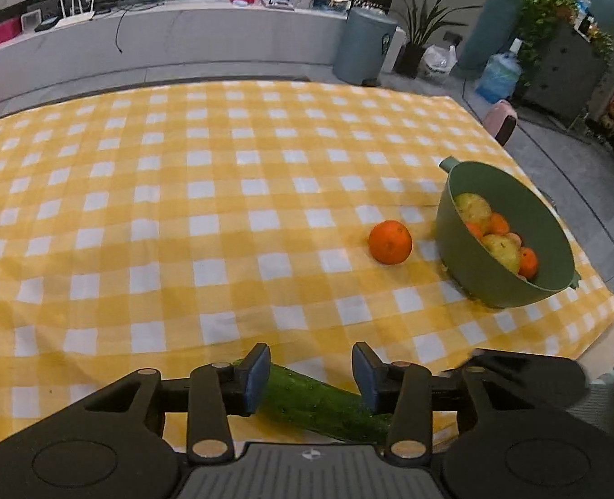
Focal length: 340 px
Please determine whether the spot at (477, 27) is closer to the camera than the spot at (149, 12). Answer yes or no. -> no
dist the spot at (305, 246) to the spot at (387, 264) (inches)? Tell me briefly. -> That's roughly 3.5 inches.
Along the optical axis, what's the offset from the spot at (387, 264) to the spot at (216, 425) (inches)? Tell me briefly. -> Something like -11.3 inches.
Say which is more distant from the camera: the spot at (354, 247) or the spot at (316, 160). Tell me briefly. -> The spot at (316, 160) is the more distant one.
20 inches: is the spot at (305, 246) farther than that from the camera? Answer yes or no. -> no
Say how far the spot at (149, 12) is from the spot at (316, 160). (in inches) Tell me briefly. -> Approximately 56.6 inches.
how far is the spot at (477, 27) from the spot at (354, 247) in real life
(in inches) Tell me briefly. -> I'd say 103.5 inches.
